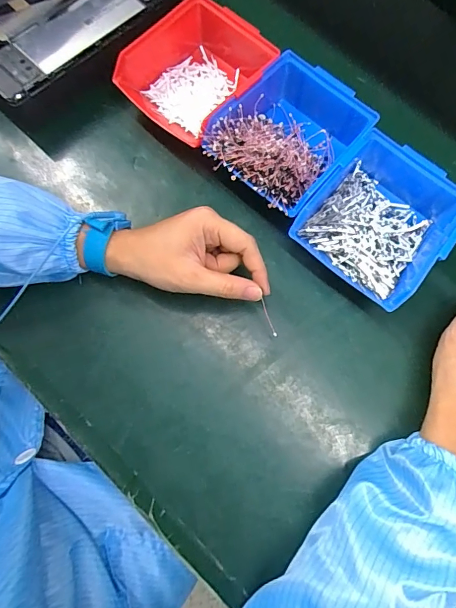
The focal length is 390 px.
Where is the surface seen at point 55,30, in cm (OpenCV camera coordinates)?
(-17.9, -28.8, 39.8)

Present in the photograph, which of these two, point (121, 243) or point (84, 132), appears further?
point (84, 132)

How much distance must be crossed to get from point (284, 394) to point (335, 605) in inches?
5.91

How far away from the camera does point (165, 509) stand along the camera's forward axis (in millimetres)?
359

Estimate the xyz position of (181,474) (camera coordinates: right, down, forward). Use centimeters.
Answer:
(-3.7, 14.3, 36.6)

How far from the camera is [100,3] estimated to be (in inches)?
15.66

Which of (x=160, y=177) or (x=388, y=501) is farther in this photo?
(x=160, y=177)

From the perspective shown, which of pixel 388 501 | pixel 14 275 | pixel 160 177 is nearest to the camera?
pixel 388 501

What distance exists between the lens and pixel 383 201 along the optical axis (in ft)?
1.325

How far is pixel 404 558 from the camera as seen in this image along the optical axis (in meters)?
0.293

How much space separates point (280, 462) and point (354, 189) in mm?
278

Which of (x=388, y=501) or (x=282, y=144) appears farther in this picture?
(x=282, y=144)

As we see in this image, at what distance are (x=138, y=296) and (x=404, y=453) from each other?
0.900 feet

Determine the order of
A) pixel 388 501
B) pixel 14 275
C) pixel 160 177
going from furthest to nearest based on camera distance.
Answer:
pixel 160 177, pixel 14 275, pixel 388 501

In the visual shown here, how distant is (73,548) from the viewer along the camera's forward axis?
16.03 inches

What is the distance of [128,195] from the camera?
0.418 m

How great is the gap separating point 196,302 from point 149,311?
0.046 metres

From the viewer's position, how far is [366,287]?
0.364m

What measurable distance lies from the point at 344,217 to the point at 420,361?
16.1 centimetres

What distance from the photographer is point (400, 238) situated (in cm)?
38.7

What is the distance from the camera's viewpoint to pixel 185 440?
0.373m

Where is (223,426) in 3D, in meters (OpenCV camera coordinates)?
(-0.002, 0.107, 0.375)

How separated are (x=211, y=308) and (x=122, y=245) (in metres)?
0.105
